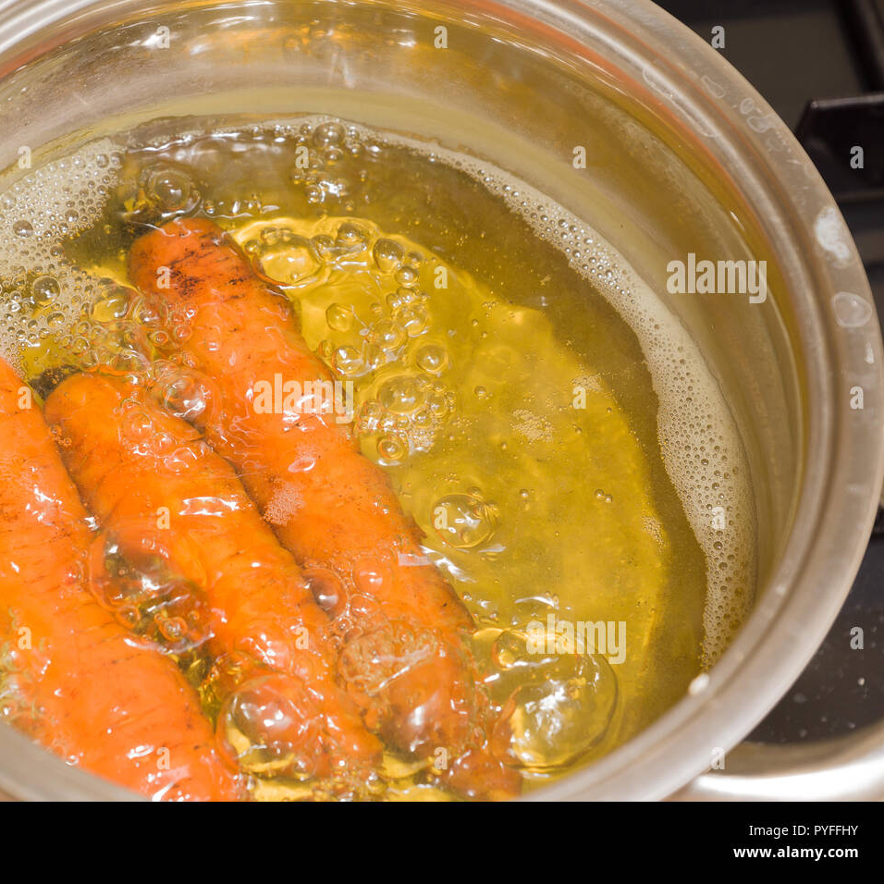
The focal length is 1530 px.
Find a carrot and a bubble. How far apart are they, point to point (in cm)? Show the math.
Carrot: pixel (322, 497), depth ≈ 32.7 cm
Bubble: pixel (552, 694), depth ≈ 30.8 cm
Offset in the image plane ≈ 6.0 cm
Depth offset = 32.7 − 30.8 = 1.9 cm
Straight-line distance = √(offset in the image plane² + depth offset²) = √(6.0² + 1.9²) = 6.3 cm
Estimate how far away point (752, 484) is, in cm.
33.2
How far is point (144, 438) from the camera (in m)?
0.327
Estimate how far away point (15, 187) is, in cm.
34.5
